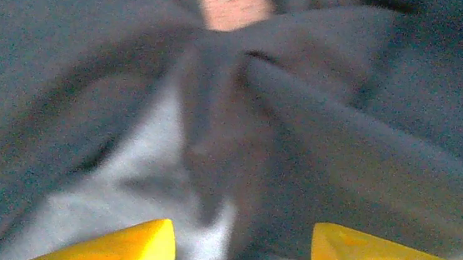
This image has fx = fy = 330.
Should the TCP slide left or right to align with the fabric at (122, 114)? left
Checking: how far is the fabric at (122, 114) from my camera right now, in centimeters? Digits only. 14.8
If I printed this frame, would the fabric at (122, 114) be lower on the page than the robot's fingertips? no
